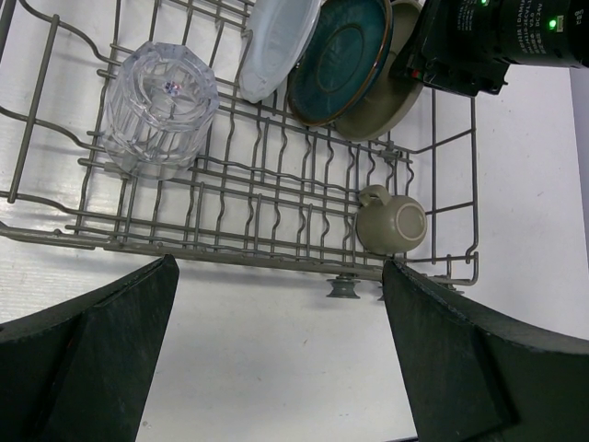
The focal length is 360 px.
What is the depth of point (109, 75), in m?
0.321
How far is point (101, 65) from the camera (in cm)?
32.2
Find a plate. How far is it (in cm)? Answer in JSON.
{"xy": [344, 57], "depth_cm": 32.9}
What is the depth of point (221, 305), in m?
0.342
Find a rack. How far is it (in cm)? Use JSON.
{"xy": [267, 198], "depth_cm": 36.8}
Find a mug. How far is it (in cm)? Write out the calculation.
Location: (391, 223)
Endpoints: (357, 220), (426, 220)
Size in pixels = 426 - 357 = 69 px
True size ~ 7.3 cm
Depth = focal length * true size / size in pixels = 360 * 7.3 / 69 = 38.1 cm
